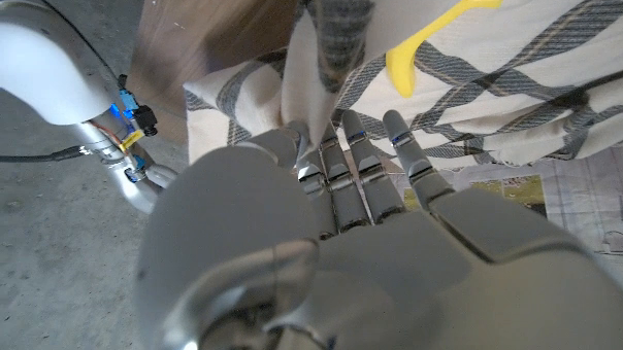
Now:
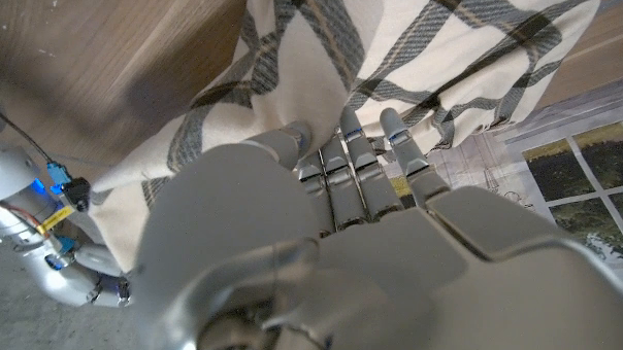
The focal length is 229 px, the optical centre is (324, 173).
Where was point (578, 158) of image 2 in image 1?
out of view
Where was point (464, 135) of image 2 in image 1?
[602, 146]
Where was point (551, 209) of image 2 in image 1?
out of view
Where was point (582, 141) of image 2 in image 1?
out of view
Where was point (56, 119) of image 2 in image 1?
[178, 79]
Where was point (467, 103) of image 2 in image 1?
out of view
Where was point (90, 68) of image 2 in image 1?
[208, 34]
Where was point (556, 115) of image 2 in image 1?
out of view
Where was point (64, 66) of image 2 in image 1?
[190, 31]
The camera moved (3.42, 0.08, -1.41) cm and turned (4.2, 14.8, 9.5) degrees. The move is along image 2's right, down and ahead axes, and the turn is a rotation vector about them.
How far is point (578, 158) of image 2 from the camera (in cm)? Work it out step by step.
In image 1: out of view, so can't triangulate
Depth ≈ 49.6 cm
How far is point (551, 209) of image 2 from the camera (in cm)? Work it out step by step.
In image 1: out of view, so can't triangulate
Depth ≈ 49.7 cm
